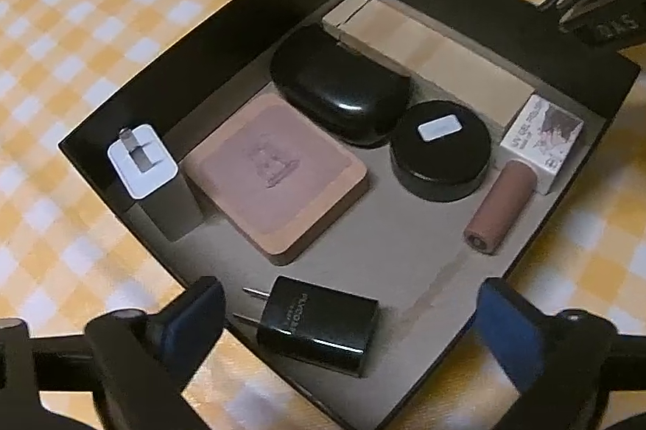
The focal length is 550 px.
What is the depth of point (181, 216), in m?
0.248
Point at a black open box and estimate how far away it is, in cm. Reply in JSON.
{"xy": [219, 34], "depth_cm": 26.0}
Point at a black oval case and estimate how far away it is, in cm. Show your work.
Location: (341, 86)
Endpoints: (315, 123), (358, 51)
Apparent size = √((358 − 315)² + (123 − 51)²) = 84 px
Physical size ≈ 4.4 cm
Depth = focal length × physical size / apparent size = 550 × 4.4 / 84 = 28.8 cm
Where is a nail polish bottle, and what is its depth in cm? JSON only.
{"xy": [543, 141], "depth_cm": 25.7}
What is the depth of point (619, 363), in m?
0.087
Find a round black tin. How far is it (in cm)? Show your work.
Location: (440, 149)
Endpoints: (440, 100), (440, 202)
Apparent size = 202 − 100 = 102 px
Physical size ≈ 5.2 cm
Depth = focal length × physical size / apparent size = 550 × 5.2 / 102 = 28.0 cm
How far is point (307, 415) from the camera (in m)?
0.214
